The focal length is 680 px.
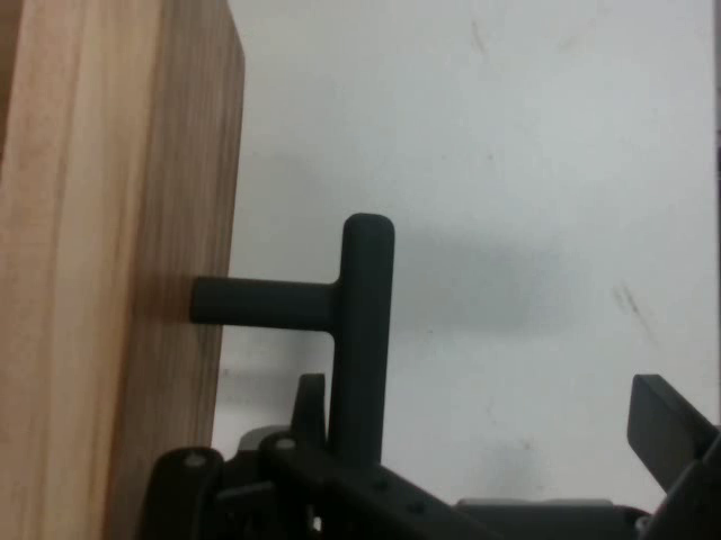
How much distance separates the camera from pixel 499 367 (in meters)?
0.263

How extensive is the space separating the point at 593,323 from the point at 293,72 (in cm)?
15.5

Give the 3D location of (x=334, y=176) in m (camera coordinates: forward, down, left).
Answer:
(0.271, -0.037, 0.011)

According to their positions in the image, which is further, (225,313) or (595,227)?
(595,227)

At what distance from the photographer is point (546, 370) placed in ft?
0.863

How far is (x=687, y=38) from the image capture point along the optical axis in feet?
0.921

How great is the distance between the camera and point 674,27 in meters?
0.281

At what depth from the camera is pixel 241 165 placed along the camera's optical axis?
270 mm

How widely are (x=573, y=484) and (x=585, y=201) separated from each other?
0.109 m

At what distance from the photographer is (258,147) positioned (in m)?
0.271

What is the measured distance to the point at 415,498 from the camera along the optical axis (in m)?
0.104

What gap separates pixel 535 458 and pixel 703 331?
0.082 metres

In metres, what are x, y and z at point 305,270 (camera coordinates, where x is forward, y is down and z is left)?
(0.266, 0.001, 0.022)

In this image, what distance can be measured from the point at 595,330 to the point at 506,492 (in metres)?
0.071

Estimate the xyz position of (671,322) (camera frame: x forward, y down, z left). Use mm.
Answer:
(266, 21, -120)

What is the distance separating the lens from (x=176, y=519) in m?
0.103

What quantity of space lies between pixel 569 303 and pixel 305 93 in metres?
0.133

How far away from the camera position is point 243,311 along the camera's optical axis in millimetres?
171

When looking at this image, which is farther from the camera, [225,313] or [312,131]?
[312,131]

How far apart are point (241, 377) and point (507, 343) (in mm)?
103

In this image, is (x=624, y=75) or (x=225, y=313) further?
(x=624, y=75)
